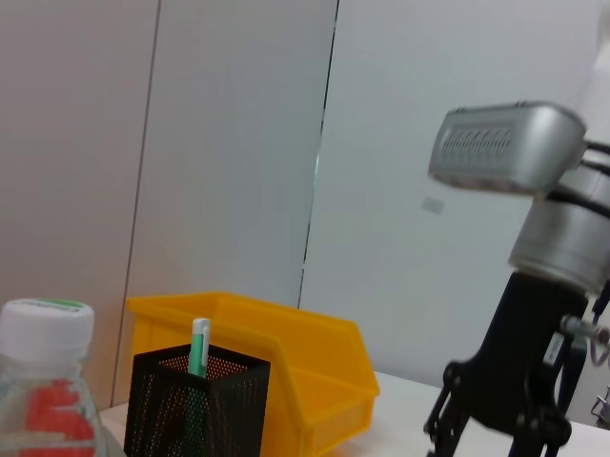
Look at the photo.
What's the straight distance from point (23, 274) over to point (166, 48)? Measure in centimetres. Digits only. 26.8
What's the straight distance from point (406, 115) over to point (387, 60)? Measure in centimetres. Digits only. 9.3
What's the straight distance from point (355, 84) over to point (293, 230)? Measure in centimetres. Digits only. 25.3
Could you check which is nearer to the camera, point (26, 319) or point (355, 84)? point (26, 319)
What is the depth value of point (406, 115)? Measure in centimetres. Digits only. 88.5
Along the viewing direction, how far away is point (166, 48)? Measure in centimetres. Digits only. 60.0
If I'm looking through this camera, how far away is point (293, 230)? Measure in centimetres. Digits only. 89.6
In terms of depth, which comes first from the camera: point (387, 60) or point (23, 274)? point (23, 274)
